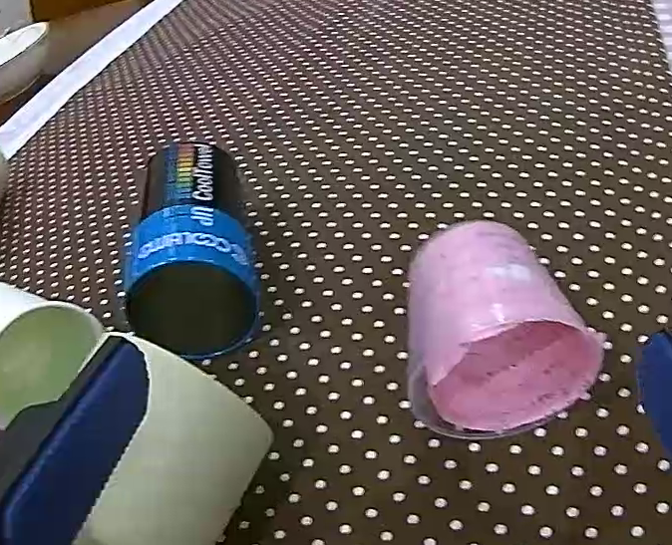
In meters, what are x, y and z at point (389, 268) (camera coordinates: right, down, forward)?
(0.027, -0.002, 0.313)

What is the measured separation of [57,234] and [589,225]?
36.1 cm

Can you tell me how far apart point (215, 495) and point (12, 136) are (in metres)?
0.541

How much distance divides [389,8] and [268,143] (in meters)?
0.234

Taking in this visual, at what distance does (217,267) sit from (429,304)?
9.7cm

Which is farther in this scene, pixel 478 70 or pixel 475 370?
pixel 478 70

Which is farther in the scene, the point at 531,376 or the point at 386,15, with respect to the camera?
the point at 386,15

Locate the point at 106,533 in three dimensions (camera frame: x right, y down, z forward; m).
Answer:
(-0.072, 0.084, 0.172)

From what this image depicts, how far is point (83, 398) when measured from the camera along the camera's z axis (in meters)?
0.095

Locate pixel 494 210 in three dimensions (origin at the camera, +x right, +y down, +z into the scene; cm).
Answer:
(8.4, -3.2, 31.9)

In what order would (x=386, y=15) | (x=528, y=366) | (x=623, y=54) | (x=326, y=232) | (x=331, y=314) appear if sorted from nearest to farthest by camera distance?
(x=528, y=366) → (x=331, y=314) → (x=326, y=232) → (x=623, y=54) → (x=386, y=15)

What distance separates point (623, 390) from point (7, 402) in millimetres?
267

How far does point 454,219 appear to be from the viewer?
1.062 feet

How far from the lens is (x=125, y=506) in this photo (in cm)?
17.3

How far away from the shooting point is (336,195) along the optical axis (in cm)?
36.7

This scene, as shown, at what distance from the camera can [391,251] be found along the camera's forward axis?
321mm

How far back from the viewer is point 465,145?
0.367m

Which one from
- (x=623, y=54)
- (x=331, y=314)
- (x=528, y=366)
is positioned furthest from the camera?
(x=623, y=54)

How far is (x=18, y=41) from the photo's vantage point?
757 mm

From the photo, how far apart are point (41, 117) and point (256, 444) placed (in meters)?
0.534

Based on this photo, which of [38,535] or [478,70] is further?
[478,70]

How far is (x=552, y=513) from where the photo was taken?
20.0 cm

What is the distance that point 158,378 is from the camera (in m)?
0.198
